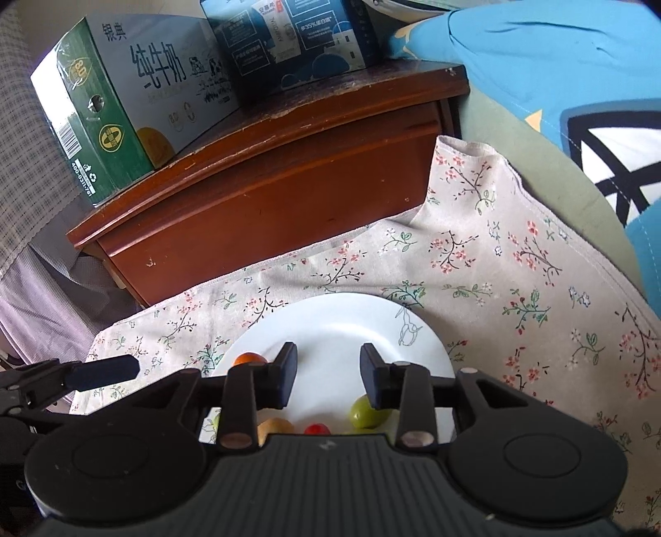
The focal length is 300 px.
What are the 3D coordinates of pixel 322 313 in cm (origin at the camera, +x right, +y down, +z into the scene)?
(-0.3, 3.2, 27.7)

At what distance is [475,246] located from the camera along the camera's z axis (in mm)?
275

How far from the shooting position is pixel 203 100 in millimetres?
362

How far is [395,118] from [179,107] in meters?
0.258

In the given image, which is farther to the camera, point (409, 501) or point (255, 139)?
point (255, 139)

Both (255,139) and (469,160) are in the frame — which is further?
(255,139)

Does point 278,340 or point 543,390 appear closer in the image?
point 543,390

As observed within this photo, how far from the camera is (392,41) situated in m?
0.358

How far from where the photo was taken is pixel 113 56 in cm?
18.9

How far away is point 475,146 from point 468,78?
72 mm

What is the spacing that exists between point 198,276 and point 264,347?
15.8 cm

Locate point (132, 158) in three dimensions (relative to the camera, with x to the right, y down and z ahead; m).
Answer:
(-0.195, -0.120, 0.248)

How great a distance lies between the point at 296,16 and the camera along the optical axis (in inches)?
13.19

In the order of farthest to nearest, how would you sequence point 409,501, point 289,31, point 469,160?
point 289,31, point 469,160, point 409,501

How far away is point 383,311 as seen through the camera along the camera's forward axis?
0.828 ft

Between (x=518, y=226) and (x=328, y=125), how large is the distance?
181mm

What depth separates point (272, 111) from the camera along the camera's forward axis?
26.5 centimetres

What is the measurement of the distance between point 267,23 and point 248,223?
34.0 cm

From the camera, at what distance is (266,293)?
0.321m

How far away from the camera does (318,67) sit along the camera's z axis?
15.51 inches

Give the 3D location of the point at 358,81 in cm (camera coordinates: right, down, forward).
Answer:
(3.3, -19.7, 26.3)

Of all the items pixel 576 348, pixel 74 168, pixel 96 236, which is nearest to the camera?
pixel 576 348

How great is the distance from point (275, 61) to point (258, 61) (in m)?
0.032
